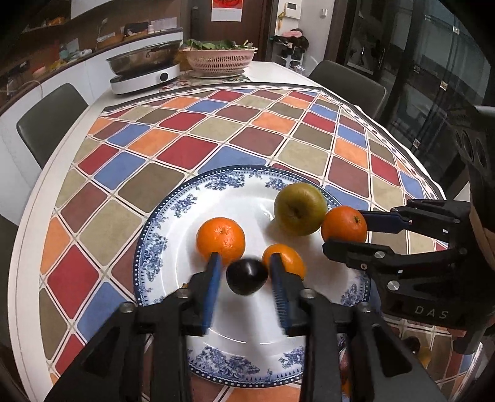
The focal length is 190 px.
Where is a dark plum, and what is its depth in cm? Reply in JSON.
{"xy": [247, 276], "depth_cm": 10.2}
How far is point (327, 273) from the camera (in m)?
0.15
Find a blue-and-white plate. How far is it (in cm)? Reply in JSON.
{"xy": [217, 192], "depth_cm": 19.9}
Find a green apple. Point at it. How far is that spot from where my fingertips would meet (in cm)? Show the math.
Where the fingertips would meet: at (245, 259), depth ≈ 13.1 cm
Green apple: at (299, 208), depth ≈ 15.3 cm
Ahead = object depth − fingertip depth = 15.3 − 13.1 = 2.2 cm
Right of the fingertips ≈ 4.5 cm
Down from the fingertips ≈ -3.7 cm
Straight-line distance = √(ahead² + right² + down²) = √(2.2² + 4.5² + (-3.7)²) = 6.2 cm
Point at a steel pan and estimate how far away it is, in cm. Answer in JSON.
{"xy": [145, 68], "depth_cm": 38.8}
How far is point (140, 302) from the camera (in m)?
0.12
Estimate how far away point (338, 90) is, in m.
0.55
